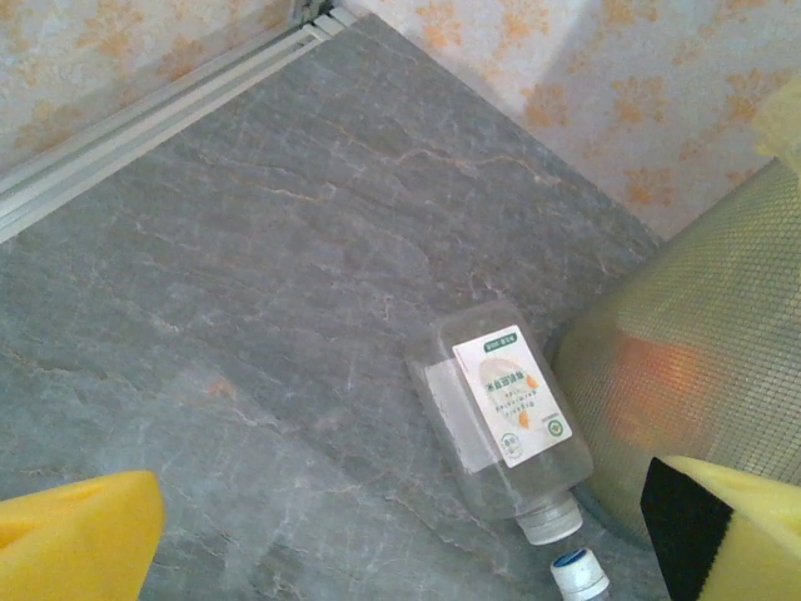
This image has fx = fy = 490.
the bottle at x=513, y=443 overall length: 160 millimetres
the white cap at x=552, y=522 major axis length: 39 millimetres
the white cap at x=552, y=522 span across: 23 millimetres
the bottle at x=513, y=443 width: 90 millimetres
